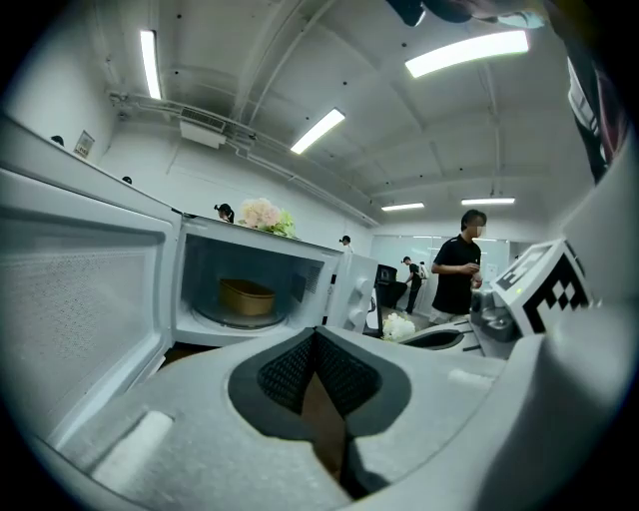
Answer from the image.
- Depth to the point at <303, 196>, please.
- 380.7 centimeters.
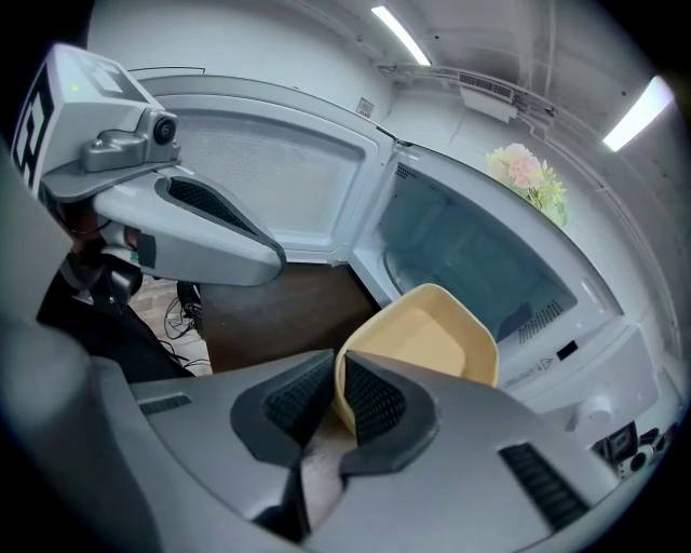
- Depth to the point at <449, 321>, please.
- 16.6 centimeters.
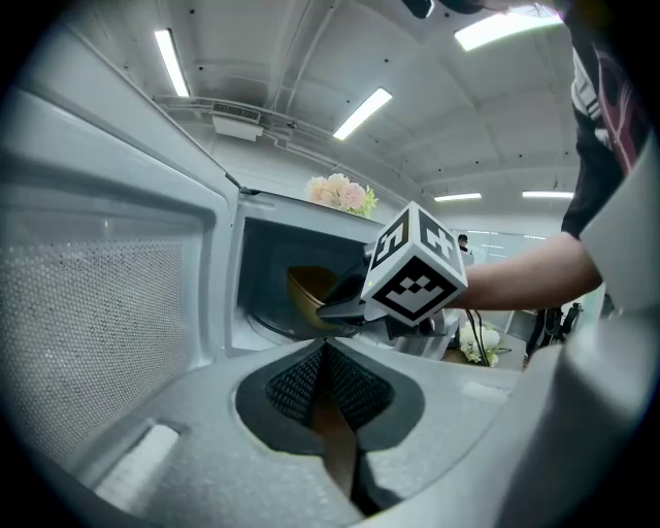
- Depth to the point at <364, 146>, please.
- 312.6 centimeters.
